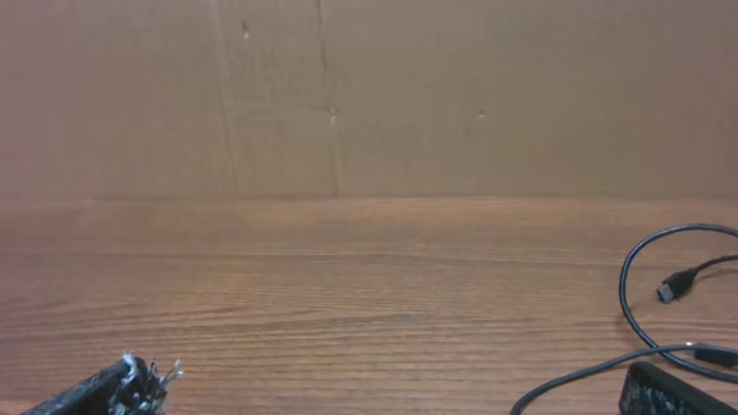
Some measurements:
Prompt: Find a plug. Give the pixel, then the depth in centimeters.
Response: (676, 290), 39.2 centimeters

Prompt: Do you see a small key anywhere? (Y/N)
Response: N

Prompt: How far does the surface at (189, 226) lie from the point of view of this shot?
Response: 61.4 centimeters

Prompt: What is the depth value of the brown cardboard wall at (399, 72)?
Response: 58.3 centimeters

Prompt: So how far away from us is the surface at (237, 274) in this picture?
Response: 49.5 centimeters

